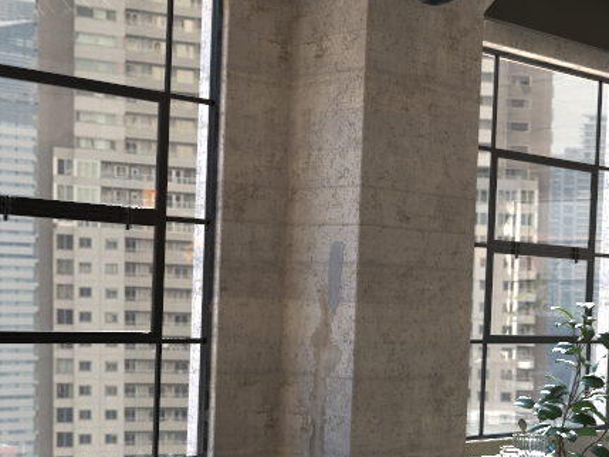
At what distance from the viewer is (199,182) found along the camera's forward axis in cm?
664

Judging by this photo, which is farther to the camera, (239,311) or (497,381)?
(497,381)

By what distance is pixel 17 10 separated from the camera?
597 centimetres

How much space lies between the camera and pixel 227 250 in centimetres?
667

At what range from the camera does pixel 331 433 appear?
6566mm

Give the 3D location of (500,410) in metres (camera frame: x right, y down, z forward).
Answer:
(1.30, 1.21, 8.26)

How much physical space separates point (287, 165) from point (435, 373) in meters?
1.40

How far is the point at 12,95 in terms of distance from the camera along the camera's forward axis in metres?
5.94

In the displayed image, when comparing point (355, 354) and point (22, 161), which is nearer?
point (22, 161)

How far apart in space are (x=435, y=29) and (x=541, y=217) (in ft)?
7.01

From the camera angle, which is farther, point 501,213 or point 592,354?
point 592,354

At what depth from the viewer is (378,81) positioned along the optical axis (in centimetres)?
661

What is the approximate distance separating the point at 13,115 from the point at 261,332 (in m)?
1.78

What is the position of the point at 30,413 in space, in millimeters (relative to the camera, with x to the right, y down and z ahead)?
(-1293, 877, 5959)

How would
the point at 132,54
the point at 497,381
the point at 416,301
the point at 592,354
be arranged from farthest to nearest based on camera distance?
1. the point at 592,354
2. the point at 497,381
3. the point at 416,301
4. the point at 132,54

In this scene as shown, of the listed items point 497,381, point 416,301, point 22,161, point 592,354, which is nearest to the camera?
point 22,161

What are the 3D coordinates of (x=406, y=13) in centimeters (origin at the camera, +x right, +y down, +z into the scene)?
(54, -113, 676)

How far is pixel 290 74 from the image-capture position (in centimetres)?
697

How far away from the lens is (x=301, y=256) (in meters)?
6.83

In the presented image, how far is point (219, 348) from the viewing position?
21.7ft

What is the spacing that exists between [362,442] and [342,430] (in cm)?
12

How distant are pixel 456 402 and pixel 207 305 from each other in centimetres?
152

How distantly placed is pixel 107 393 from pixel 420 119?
7.25 ft
